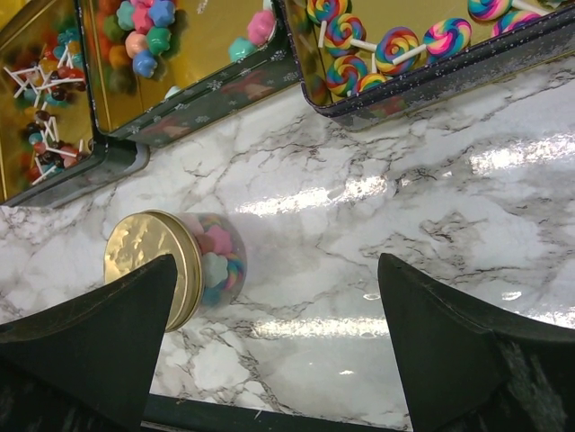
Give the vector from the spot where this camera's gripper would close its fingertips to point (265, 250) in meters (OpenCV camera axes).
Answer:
(-0.012, 0.005, 0.119)

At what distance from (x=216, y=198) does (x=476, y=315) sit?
0.23m

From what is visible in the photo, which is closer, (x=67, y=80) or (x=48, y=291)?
(x=67, y=80)

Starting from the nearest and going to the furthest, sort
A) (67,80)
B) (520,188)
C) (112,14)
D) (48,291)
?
(520,188)
(112,14)
(67,80)
(48,291)

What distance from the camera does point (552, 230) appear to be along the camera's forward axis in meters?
0.19

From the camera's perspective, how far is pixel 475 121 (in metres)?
0.20

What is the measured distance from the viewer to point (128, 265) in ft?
0.79

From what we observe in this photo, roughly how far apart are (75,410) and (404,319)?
0.10 m

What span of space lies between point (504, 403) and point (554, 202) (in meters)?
0.16

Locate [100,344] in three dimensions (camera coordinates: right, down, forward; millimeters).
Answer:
(-49, 33, 91)

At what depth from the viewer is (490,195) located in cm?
19.9

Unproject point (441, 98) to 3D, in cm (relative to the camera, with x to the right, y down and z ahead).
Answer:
(8.9, -7.0, 20.5)

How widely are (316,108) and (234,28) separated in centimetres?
13.9

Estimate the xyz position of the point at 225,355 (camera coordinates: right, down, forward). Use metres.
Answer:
(-0.052, 0.111, 0.285)

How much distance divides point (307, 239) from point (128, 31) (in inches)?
10.08

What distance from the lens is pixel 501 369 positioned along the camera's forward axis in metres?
0.06

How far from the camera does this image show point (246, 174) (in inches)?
10.86

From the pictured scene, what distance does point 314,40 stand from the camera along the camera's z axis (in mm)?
239

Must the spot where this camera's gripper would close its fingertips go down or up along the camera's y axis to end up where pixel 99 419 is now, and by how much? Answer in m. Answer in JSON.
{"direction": "down", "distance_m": 0.032}

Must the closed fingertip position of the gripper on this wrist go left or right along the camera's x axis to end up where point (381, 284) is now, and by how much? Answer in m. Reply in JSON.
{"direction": "right", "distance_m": 0.044}

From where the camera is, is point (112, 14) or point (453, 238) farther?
point (112, 14)

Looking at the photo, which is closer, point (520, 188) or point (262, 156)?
point (520, 188)

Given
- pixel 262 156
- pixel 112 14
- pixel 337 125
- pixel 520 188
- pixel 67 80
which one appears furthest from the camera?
pixel 67 80

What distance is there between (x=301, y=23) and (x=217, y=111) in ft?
0.29

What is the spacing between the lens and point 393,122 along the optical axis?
0.735ft

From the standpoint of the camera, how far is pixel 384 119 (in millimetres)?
220

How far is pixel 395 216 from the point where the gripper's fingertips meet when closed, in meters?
0.11
